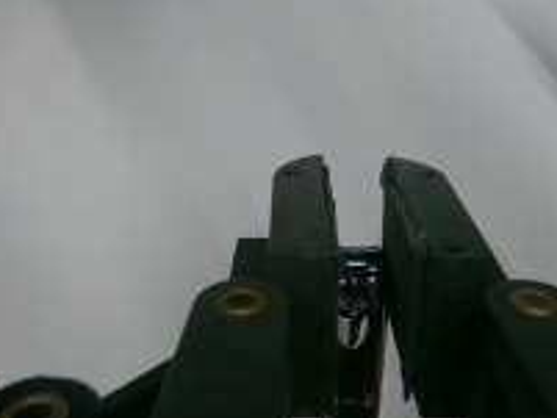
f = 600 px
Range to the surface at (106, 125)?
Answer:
Around 0.169m.
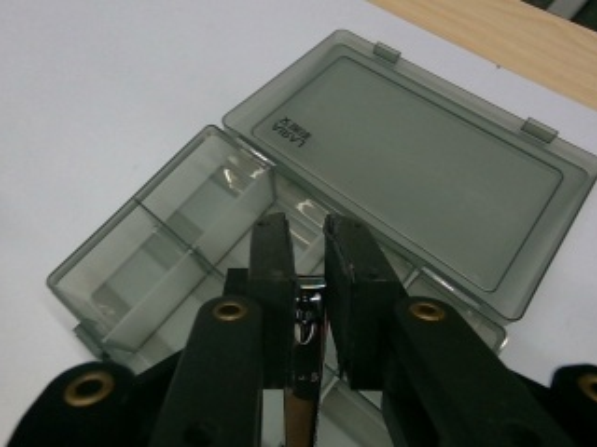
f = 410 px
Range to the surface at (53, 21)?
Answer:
Around 0.341m.
